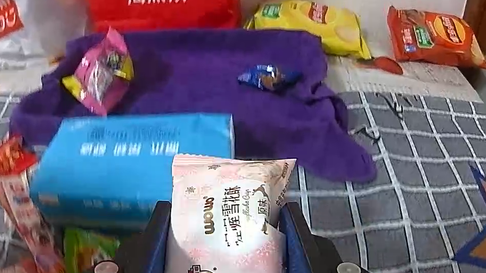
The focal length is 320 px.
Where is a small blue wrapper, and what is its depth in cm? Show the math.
Location: (265, 76)
Edge pixels: (245, 71), (293, 83)
Size in the image = √((293 − 245)² + (83 − 71)²) = 49 px
True size ≈ 5.9 cm
Distance = focal length × true size / size in the image = 320 × 5.9 / 49 = 38.5 cm
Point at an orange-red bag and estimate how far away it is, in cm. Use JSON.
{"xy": [421, 35], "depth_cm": 42.4}
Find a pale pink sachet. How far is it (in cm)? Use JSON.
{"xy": [225, 272], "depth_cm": 9.3}
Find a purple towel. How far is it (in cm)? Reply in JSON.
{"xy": [185, 69], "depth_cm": 40.8}
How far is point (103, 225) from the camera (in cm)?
21.8
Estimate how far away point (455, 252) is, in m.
0.193
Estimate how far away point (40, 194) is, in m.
0.198
